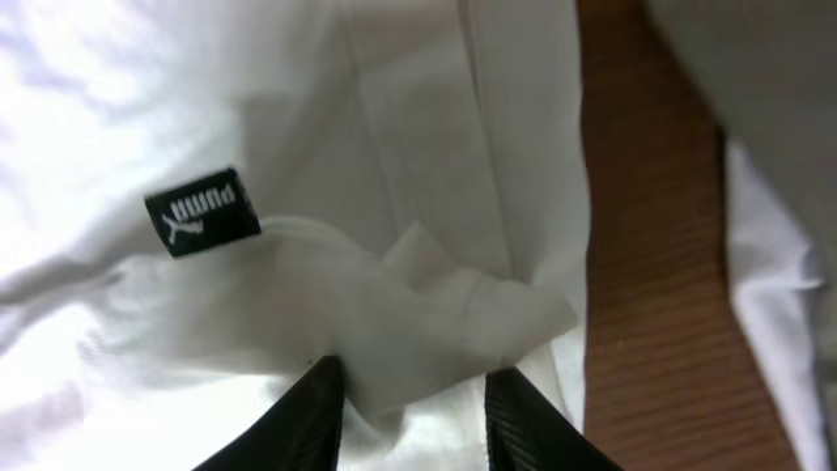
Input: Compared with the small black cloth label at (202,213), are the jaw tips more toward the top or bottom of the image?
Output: The jaw tips are nearer the bottom of the image than the small black cloth label at (202,213).
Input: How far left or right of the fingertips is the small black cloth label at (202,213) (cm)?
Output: The horizontal offset in the image from the tool tip to the small black cloth label at (202,213) is 5.1 centimetres left.
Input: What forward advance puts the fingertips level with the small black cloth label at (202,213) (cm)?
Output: Along the gripper's pointing direction, the small black cloth label at (202,213) lies ahead of the fingertips by 2.2 centimetres.
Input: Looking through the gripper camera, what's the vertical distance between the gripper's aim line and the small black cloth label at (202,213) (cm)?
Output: Measured in the wrist cam image, the small black cloth label at (202,213)'s vertical distance from the end effector's aim line is 3.3 centimetres up.
